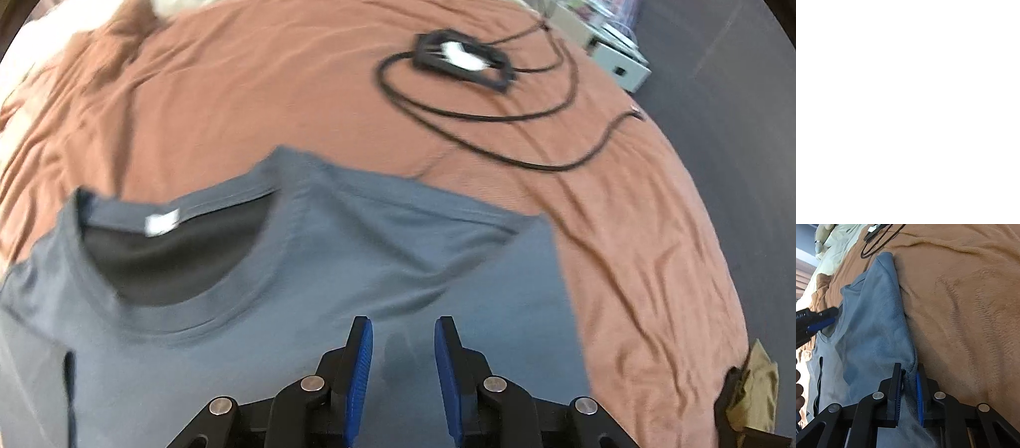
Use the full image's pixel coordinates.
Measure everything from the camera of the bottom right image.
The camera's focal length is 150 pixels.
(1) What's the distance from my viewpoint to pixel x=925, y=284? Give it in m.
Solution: 0.158
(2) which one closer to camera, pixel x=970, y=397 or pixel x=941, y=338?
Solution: pixel x=970, y=397
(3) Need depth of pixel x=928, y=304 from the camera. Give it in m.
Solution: 0.148
